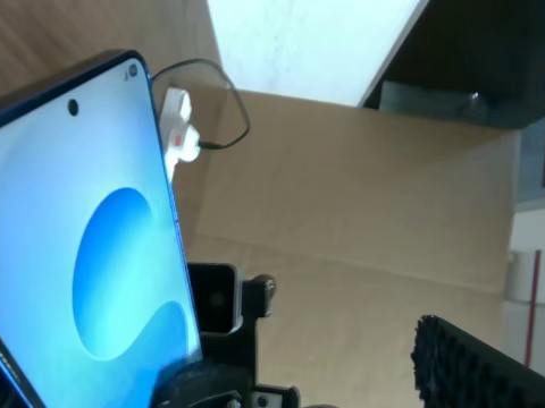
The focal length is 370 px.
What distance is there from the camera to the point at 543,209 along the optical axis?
1712mm

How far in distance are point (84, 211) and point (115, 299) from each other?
0.027 meters

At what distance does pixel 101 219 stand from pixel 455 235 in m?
1.000

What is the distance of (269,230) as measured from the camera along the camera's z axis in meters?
0.961

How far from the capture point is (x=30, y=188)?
0.189 ft

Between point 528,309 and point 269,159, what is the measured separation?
3.338 m

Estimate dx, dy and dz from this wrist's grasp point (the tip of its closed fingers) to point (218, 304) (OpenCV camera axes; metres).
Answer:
(-0.025, 0.025, 0.120)

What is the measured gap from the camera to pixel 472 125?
38.47 inches

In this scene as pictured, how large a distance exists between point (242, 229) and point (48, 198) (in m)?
0.906

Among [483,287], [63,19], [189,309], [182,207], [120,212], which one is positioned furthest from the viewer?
[483,287]

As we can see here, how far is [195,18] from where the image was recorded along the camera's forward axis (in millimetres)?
628

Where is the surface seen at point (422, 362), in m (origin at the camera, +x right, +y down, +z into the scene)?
(0.039, 0.041, 0.098)

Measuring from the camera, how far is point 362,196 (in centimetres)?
96.5

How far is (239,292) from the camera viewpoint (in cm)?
21.6

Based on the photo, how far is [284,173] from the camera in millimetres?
976

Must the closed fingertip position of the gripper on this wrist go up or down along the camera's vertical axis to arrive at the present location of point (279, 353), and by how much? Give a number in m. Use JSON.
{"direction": "down", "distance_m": 0.339}

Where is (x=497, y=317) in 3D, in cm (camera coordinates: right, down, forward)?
(54.0, 27.5, 91.8)

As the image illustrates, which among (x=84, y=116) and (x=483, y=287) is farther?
(x=483, y=287)

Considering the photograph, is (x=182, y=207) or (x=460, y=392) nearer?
(x=460, y=392)

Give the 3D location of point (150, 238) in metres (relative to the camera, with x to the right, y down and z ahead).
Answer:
(-0.035, 0.010, 0.103)

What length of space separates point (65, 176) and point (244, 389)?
146mm

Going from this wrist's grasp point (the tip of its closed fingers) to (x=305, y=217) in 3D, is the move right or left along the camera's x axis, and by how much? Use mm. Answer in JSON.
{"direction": "right", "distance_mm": 91}

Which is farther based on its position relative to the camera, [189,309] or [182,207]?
[182,207]

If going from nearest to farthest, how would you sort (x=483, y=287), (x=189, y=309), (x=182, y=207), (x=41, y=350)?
(x=41, y=350) < (x=189, y=309) < (x=182, y=207) < (x=483, y=287)

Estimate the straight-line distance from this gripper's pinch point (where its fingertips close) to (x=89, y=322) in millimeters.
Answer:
38

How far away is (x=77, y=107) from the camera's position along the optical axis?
0.068m

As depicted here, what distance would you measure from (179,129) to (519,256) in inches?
136.90
